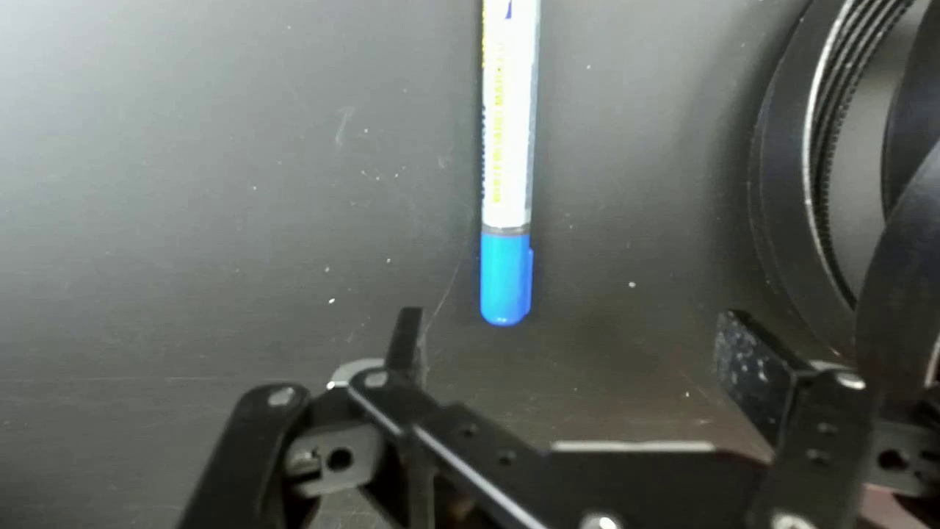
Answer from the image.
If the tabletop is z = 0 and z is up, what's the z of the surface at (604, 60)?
0.0 in

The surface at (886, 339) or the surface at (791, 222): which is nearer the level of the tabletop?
the surface at (791, 222)

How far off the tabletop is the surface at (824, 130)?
1.3 in

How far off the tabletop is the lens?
7.9 in

